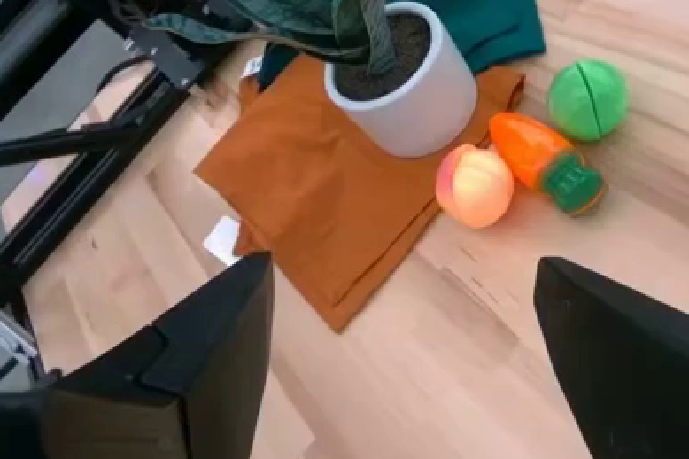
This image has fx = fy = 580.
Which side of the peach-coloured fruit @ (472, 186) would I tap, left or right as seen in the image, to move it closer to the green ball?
left
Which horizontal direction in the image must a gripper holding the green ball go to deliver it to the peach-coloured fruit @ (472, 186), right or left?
left
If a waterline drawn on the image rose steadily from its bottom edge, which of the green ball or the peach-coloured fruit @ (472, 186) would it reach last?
the green ball
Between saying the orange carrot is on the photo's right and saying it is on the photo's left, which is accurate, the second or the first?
the first
